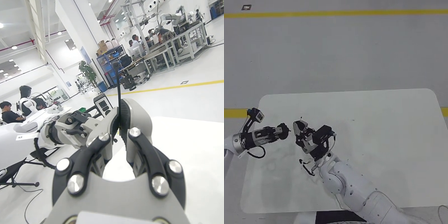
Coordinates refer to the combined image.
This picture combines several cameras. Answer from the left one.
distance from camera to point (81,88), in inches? 233.2 inches.
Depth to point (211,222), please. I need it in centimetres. 19.0 centimetres.
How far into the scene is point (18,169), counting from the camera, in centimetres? 196.8 centimetres.
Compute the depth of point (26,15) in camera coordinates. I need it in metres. 4.571 metres.
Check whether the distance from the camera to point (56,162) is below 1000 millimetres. No.
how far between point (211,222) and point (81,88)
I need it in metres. 6.181 metres.
